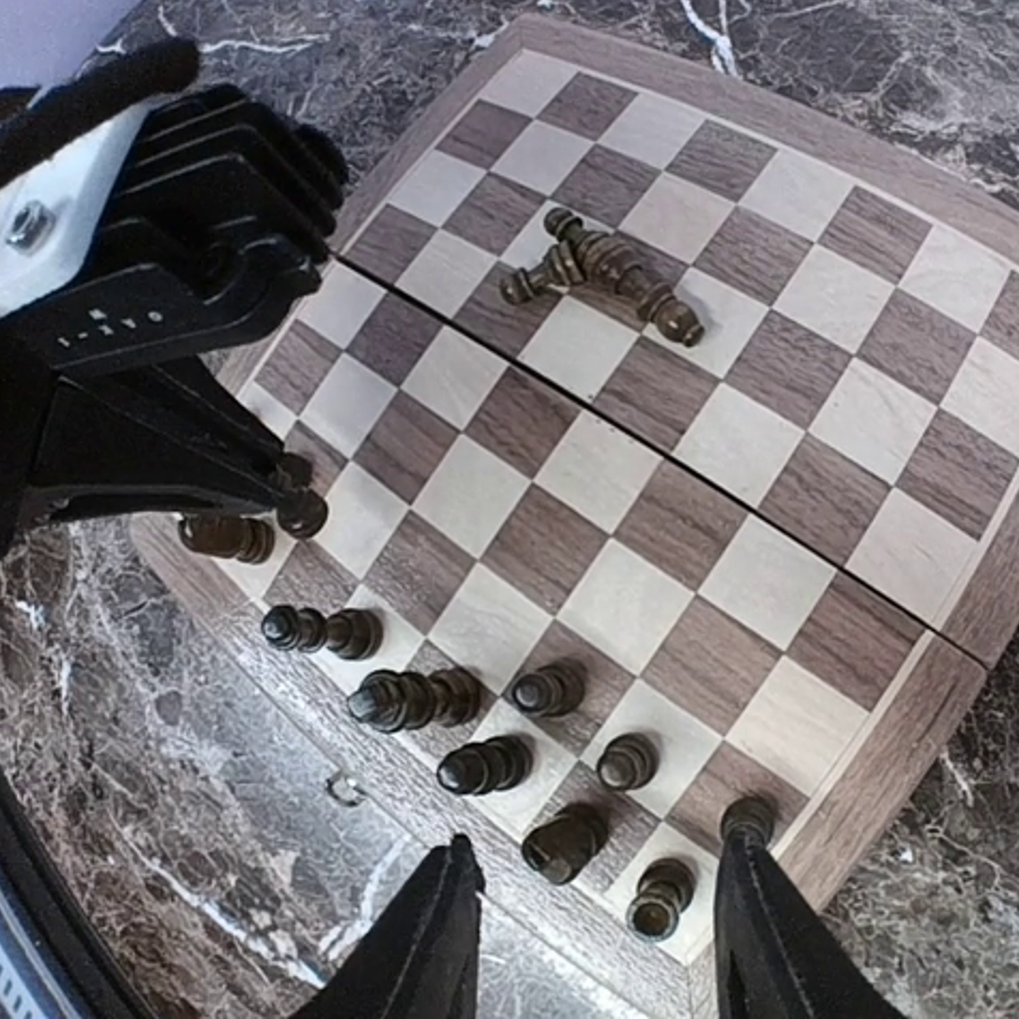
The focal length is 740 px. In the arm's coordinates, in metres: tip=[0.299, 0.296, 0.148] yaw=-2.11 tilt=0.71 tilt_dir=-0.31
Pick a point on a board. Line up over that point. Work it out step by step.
Board: pixel (782, 527)
Spot straight below the gripper: (674, 781)
Error right in the picture: about 0.034 m
Error up in the picture: about 0.073 m
Picture right, in the arm's axes = (cos(yaw), sin(yaw)) = (cos(-2.11), sin(-2.11)) = (-0.513, -0.858)
Picture up, in the arm's axes = (-sin(yaw), cos(yaw)) = (0.858, -0.513)
Move = error right * picture right + error up * picture up = 0.034 * (-0.513, -0.858) + 0.073 * (0.858, -0.513) = (0.045, -0.067) m
Target = tip + move = (0.299, 0.296) + (0.045, -0.067) = (0.344, 0.229) m
Length of the move = sqrt(0.045^2 + (-0.067)^2) = 0.081 m
Lined up to begin with (within 0.02 m)? 0.081 >= 0.02, so no
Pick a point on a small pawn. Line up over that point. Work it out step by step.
Small pawn: pixel (551, 692)
Spot straight below the gripper: (674, 781)
Error right in the picture: about -0.033 m
Error up in the picture: about 0.027 m
Picture right, in the arm's axes = (cos(yaw), sin(yaw)) = (cos(-2.11), sin(-2.11)) = (-0.513, -0.858)
Picture up, in the arm's axes = (-sin(yaw), cos(yaw)) = (0.858, -0.513)
Move = error right * picture right + error up * picture up = -0.033 * (-0.513, -0.858) + 0.027 * (0.858, -0.513) = (0.040, 0.014) m
Target = tip + move = (0.299, 0.296) + (0.040, 0.014) = (0.339, 0.310) m
Length of the move = sqrt(0.040^2 + 0.014^2) = 0.042 m
Lined up to begin with (within 0.02 m)? 0.042 >= 0.02, so no
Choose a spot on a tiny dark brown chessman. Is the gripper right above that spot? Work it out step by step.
Tiny dark brown chessman: pixel (392, 703)
Spot straight below the gripper: (674, 781)
Error right in the picture: about -0.063 m
Error up in the picture: about 0.023 m
Picture right, in the arm's axes = (cos(yaw), sin(yaw)) = (cos(-2.11), sin(-2.11)) = (-0.513, -0.858)
Picture up, in the arm's axes = (-sin(yaw), cos(yaw)) = (0.858, -0.513)
Move = error right * picture right + error up * picture up = -0.063 * (-0.513, -0.858) + 0.023 * (0.858, -0.513) = (0.052, 0.042) m
Target = tip + move = (0.299, 0.296) + (0.052, 0.042) = (0.351, 0.338) m
Length of the move = sqrt(0.052^2 + 0.042^2) = 0.067 m
Lined up (within 0.02 m)? 0.067 >= 0.02, so no
